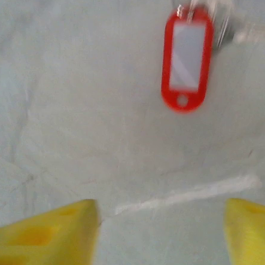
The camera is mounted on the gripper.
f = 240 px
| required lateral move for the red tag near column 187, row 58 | right |
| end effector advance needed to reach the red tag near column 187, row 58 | 46 millimetres |
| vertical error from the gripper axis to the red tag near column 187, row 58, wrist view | up 50 millimetres |
